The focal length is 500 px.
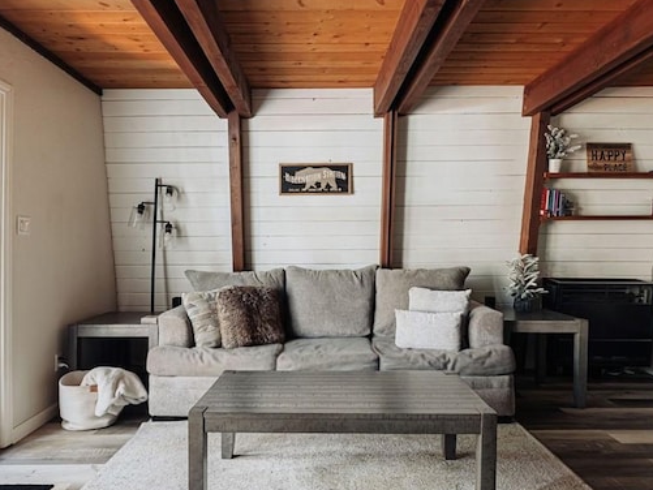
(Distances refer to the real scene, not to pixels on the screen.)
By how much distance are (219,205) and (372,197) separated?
123 cm

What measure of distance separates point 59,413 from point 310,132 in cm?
264

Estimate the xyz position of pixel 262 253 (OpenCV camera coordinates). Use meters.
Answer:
(-0.52, 0.07, 4.16)

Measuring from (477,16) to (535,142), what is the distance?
1.45m

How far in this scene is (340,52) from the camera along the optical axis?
3262 millimetres

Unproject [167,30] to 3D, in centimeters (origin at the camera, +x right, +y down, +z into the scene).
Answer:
(-72, -98, 238)

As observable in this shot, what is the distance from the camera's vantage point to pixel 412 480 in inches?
89.9

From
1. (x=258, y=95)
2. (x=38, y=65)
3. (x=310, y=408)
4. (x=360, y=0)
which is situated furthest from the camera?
(x=258, y=95)

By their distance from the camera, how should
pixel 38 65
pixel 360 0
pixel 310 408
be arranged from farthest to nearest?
pixel 38 65
pixel 360 0
pixel 310 408

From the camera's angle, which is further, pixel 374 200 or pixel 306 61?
pixel 374 200

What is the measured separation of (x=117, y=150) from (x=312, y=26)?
2.01 metres

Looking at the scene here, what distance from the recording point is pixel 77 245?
3620mm

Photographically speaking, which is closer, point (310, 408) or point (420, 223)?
point (310, 408)

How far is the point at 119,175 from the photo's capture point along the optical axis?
162 inches

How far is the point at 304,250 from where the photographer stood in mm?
4153

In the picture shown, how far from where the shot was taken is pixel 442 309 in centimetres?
337

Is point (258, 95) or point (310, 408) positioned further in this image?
point (258, 95)

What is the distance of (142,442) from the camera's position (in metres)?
2.79

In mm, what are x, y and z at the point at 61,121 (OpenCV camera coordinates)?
(-1743, -812, 3460)

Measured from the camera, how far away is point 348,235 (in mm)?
4140

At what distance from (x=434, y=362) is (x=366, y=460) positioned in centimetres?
79

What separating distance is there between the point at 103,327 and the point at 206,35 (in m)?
2.03

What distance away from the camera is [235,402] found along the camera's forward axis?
2.11m
